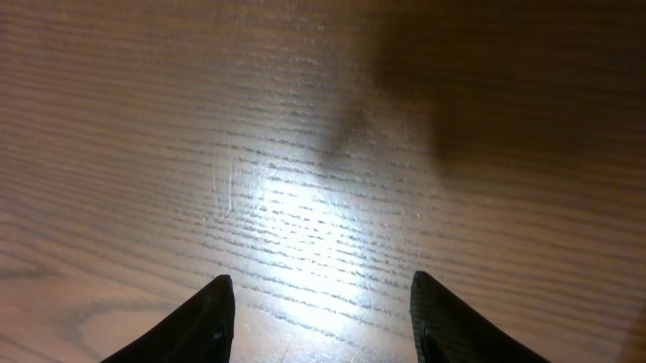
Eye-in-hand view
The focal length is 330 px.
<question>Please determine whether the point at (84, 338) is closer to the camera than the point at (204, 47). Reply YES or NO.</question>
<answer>NO.</answer>
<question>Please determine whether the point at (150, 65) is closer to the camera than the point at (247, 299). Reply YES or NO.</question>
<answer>YES.</answer>
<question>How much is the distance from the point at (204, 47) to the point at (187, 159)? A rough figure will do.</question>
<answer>~5 centimeters.</answer>
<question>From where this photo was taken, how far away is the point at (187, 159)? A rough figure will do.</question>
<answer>~14 centimeters.</answer>
